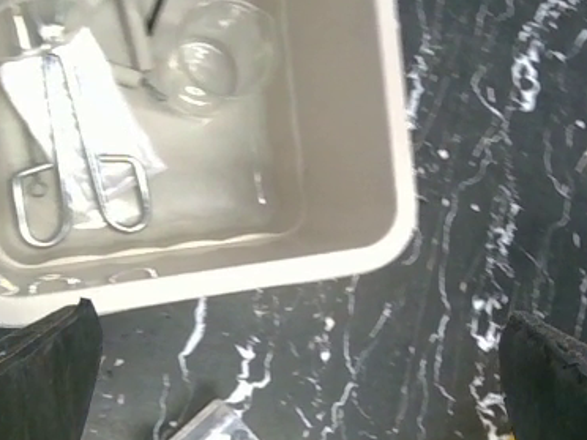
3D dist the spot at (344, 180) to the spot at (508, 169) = 0.21 meters
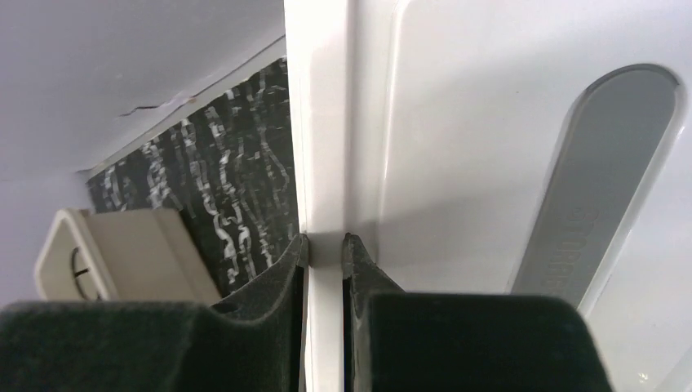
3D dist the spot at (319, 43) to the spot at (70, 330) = 0.11 meters
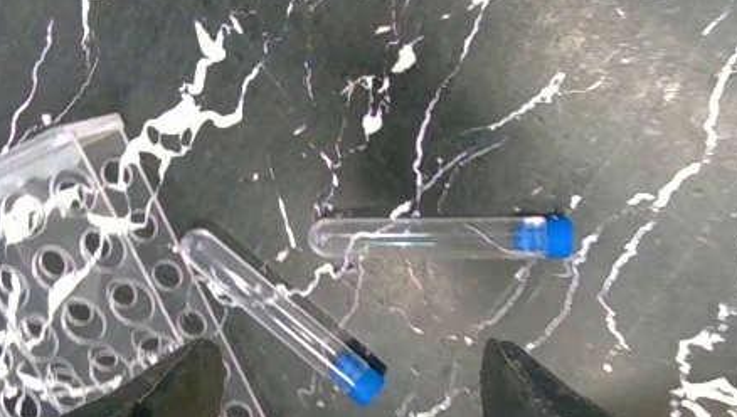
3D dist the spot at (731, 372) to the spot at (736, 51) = 0.10 meters
